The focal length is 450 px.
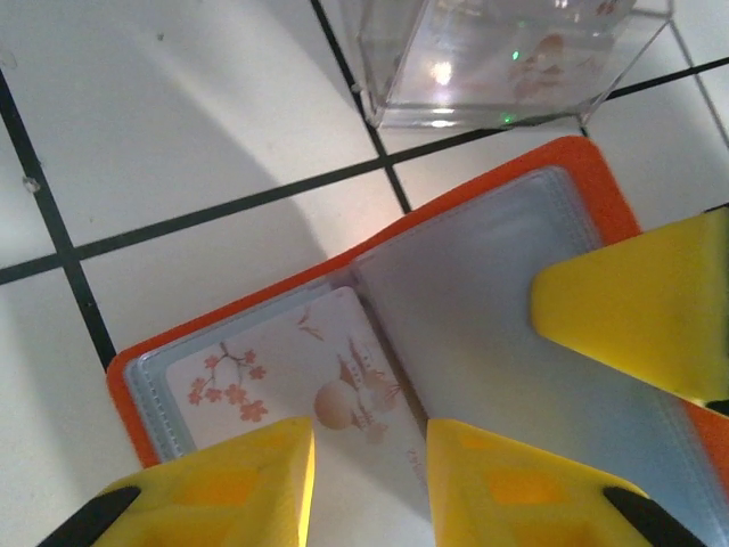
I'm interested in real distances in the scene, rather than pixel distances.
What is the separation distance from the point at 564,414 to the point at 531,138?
0.121 meters

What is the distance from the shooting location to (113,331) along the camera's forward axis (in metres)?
0.116

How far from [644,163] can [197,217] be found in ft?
0.648

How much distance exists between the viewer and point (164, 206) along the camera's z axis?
0.126 m

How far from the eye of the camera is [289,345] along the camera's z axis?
4.42 inches

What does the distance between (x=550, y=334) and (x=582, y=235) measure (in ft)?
0.078

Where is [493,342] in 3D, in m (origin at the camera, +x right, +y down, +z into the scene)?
(0.031, 0.016, 0.107)

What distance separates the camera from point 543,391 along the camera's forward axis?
0.105m

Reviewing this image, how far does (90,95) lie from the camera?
125 millimetres

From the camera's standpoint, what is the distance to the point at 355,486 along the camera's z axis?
0.119m

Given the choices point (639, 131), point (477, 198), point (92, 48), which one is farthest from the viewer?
point (639, 131)

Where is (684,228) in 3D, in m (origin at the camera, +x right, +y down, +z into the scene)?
(0.057, -0.008, 0.079)

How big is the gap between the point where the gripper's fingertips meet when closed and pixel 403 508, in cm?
4.3

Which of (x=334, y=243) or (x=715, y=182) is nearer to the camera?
(x=334, y=243)

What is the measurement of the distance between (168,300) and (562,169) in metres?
0.105

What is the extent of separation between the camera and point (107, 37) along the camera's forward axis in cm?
13.0

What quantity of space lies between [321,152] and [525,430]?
0.102 meters

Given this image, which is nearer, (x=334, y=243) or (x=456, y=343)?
(x=456, y=343)

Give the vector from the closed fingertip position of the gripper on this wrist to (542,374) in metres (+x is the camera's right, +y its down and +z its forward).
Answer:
(0.041, -0.011, 0.011)

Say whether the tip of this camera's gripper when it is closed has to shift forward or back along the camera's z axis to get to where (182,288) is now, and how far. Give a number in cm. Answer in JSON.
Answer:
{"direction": "forward", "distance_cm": 3.0}

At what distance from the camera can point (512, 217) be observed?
10.4 centimetres

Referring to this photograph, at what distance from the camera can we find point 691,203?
21.4 cm

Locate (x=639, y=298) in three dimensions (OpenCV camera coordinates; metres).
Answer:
(0.052, 0.004, 0.084)

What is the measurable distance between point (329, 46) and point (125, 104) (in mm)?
71

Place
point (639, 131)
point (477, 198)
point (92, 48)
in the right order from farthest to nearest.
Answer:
1. point (639, 131)
2. point (92, 48)
3. point (477, 198)

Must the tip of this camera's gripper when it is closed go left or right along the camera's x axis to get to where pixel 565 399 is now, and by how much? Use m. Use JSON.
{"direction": "right", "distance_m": 0.046}

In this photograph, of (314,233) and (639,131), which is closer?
(314,233)
